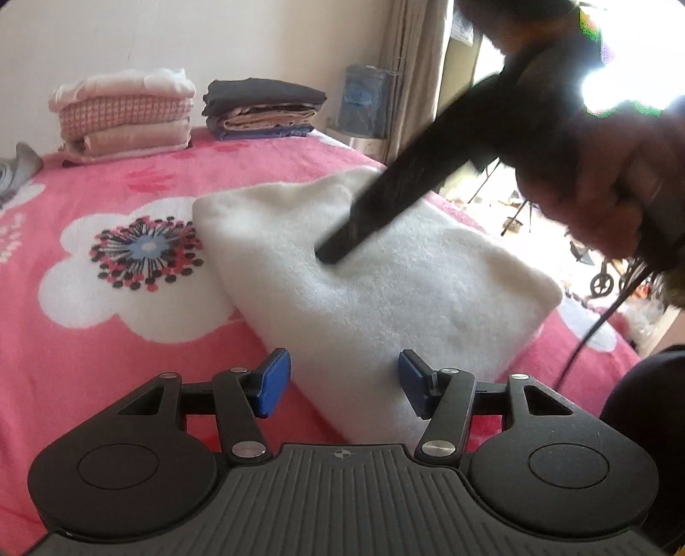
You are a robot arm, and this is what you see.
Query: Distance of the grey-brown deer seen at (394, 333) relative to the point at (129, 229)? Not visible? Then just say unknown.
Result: unknown
Query: Where in the image do you see the pink flowered bedspread, and how far from the camera (in mm)? Not visible? Then just say unknown.
Result: (106, 355), 171 millimetres
Query: What depth does the camera see the white fleece garment seen at (385, 291) at? Not visible? Then just say unknown.
Result: It's about 201 millimetres away.
Query: Depth estimate for the curtain seen at (411, 77), please. Not visible? Then just say unknown.
Result: It's about 1361 millimetres away.
